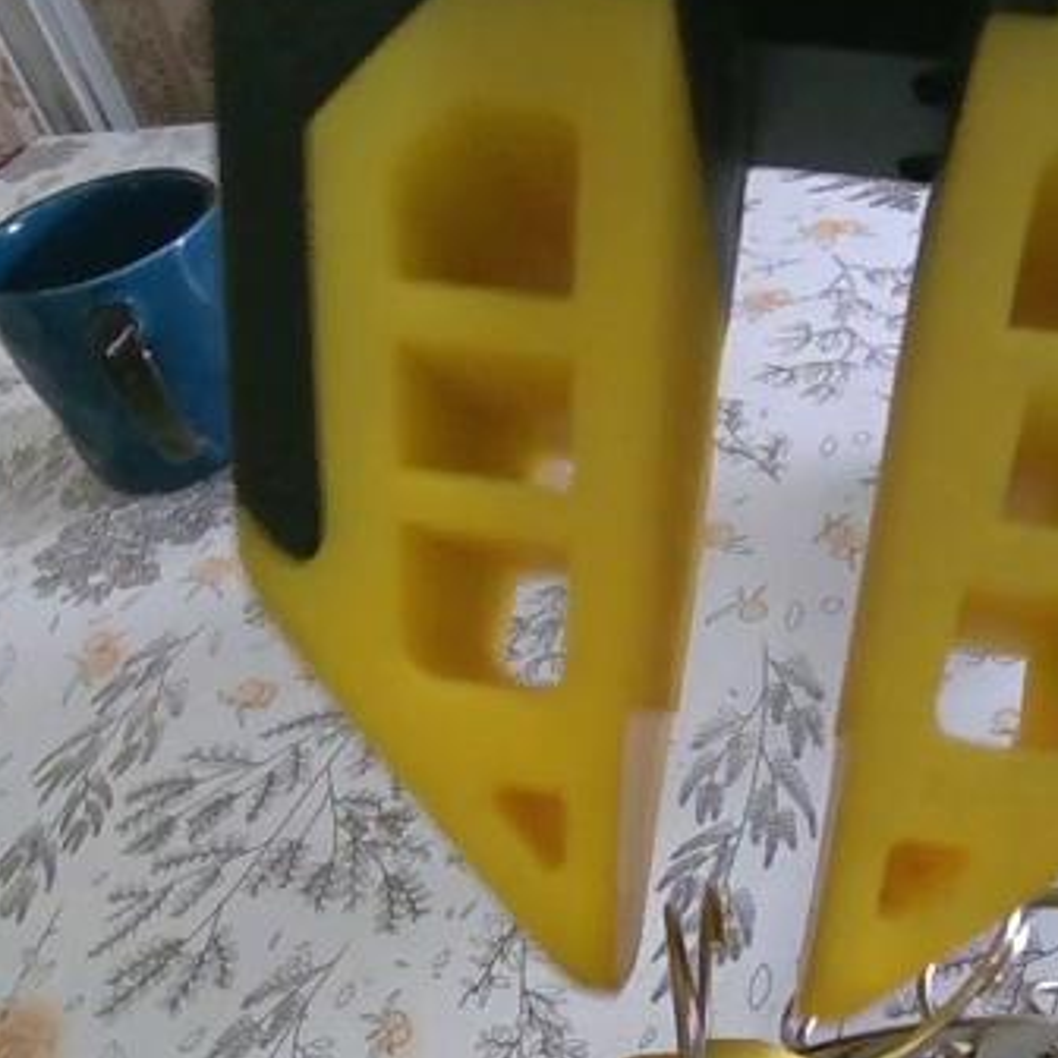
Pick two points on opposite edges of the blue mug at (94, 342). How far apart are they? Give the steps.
Actual size: about 10.8 cm
Edge pixels: (86, 183), (101, 479)
Size in the image = sqrt((101 - 86)^2 + (479 - 183)^2) = 296 px
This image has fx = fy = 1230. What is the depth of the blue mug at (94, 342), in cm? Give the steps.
Depth = focal length * actual size / size in the image = 1230 * 10.8 / 296 = 44.9 cm
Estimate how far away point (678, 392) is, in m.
0.079
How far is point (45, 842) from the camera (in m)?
0.337
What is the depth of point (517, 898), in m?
0.081
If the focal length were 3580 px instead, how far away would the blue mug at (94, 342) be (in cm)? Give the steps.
Depth = focal length * actual size / size in the image = 3580 * 10.8 / 296 = 130.6 cm
